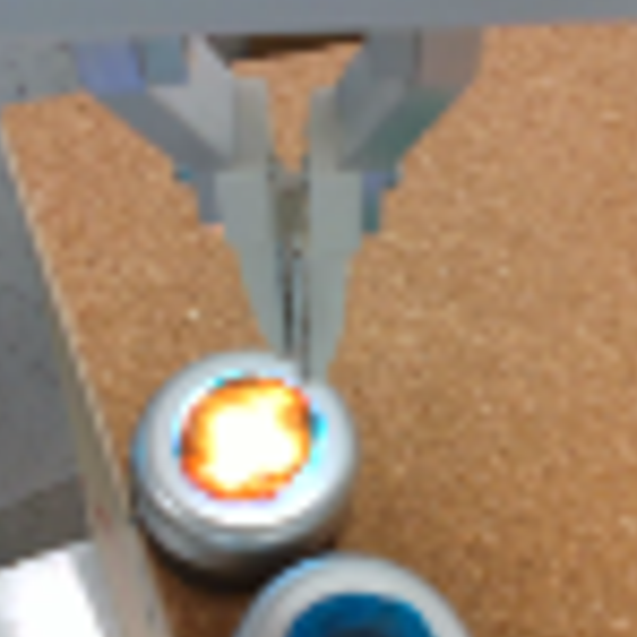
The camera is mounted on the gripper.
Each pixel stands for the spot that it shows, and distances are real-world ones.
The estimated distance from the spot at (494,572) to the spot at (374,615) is 7 cm.
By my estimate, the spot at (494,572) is 29 cm from the camera.
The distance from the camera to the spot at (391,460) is 31 cm.
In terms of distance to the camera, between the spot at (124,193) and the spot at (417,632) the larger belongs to the spot at (124,193).
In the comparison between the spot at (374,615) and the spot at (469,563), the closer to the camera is the spot at (374,615).
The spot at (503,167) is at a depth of 41 cm.
